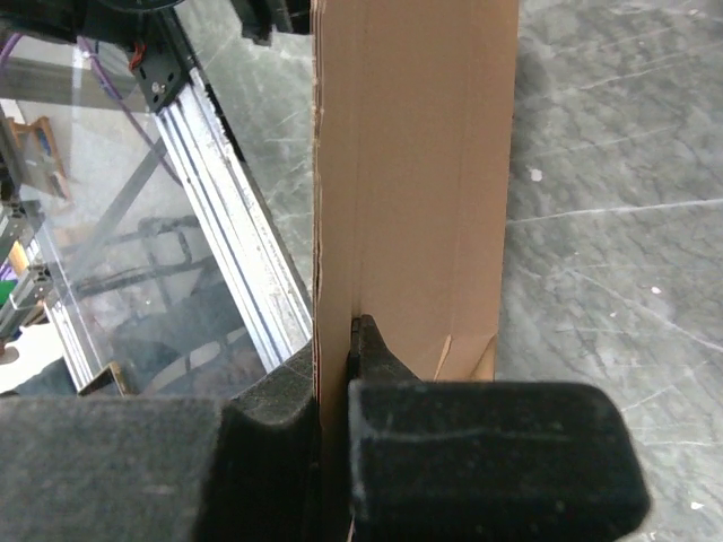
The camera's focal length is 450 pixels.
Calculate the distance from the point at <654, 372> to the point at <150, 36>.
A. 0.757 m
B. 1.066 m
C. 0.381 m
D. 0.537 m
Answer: D
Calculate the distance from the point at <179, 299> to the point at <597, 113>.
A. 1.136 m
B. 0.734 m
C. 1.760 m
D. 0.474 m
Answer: D
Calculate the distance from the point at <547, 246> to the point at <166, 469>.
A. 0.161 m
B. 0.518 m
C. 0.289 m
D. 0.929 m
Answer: C
